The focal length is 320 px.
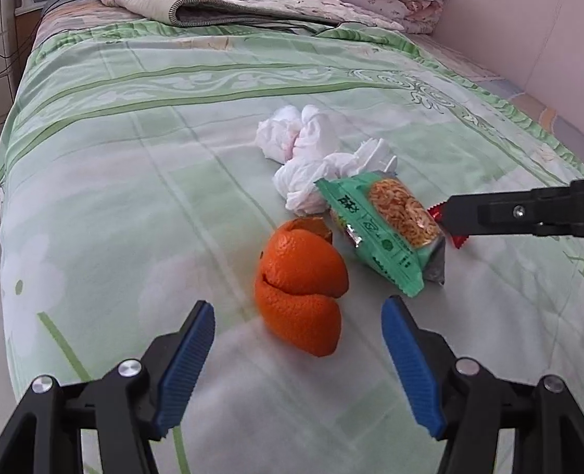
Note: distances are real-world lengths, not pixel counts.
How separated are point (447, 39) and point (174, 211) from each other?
1865 millimetres

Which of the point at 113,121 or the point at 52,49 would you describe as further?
the point at 52,49

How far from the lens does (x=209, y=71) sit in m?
0.352

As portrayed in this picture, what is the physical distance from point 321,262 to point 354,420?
74 mm

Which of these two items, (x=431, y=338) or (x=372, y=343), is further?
(x=372, y=343)

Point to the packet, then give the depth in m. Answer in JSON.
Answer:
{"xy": [383, 229], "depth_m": 0.164}

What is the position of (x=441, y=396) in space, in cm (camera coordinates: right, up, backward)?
(3.7, -4.1, -6.7)

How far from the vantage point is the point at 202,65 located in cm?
36.2

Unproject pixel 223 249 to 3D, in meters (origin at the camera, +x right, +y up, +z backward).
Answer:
(-0.038, -0.007, -0.172)

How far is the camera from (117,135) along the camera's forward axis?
8.85 inches

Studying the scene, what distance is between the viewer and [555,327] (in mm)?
182

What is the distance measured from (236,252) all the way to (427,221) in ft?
0.355

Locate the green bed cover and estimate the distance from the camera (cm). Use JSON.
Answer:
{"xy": [131, 162], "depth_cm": 20.6}

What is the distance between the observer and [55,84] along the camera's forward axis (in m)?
0.275

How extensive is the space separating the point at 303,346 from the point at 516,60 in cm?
176.4

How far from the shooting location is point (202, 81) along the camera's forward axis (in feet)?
1.083

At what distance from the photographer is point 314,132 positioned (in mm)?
219

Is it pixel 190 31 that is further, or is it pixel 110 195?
pixel 190 31

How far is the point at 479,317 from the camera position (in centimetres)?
17.7
